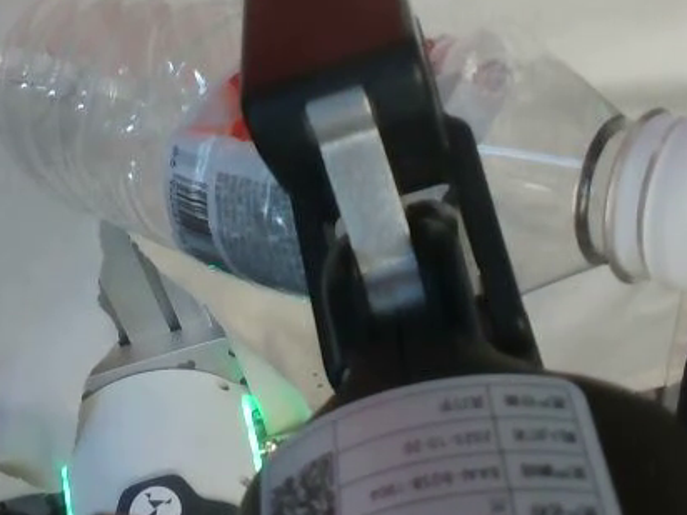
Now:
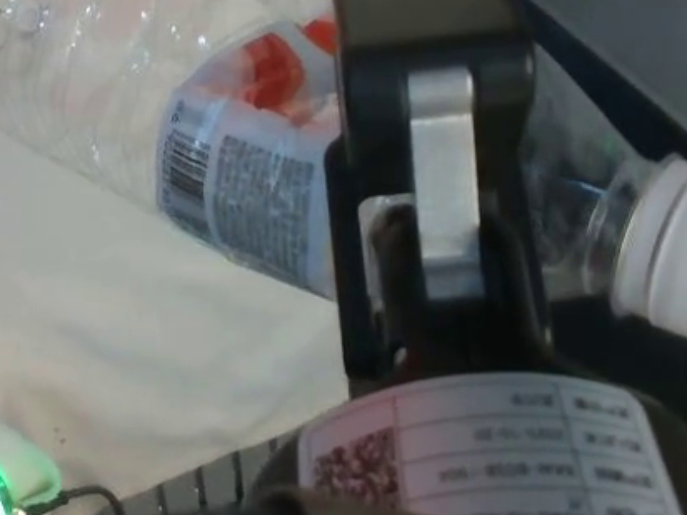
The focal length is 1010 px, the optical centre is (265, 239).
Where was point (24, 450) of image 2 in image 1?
[280, 389]
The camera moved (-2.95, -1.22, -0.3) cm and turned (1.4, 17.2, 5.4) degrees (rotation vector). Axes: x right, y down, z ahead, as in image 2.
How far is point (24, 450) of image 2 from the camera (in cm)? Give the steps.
In image 1: (280, 389)
Lens distortion: small
With the camera's turn undone = (280, 389) rotated by (-1.4, -17.2, -5.4) degrees = (-15, 434)
Parallax in x = -15 - 24 = -39 px
Pixels from centre = -15 - 265 = -280 px
Depth = (focal length · move right - pixels from centre · move ahead) / parallax = (1010 · (-2.95) - (-280) · (-0.3)) / (-39) = (-2979.5 - 84) / (-39) = -3063.5 / (-39) = 78.6 cm
